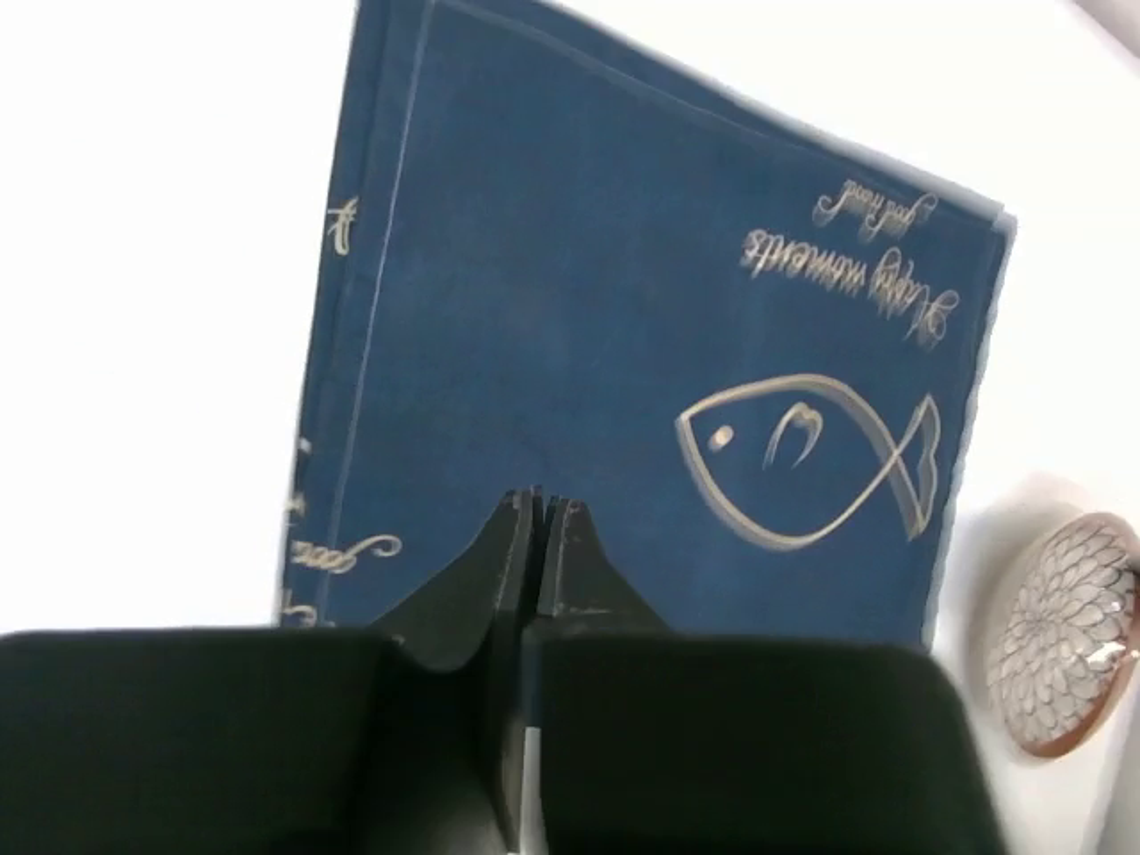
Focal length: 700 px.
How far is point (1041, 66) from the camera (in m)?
0.513
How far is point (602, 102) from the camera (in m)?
0.359
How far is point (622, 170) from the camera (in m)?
0.368
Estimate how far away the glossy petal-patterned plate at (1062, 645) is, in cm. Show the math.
True size ~ 20.8 cm
Edges: (1026, 751), (1109, 515)
Apparent size = sqrt((1109 - 1026)**2 + (751 - 515)**2) = 250 px
Depth = focal length * true size / apparent size = 700 * 20.8 / 250 = 58.2 cm
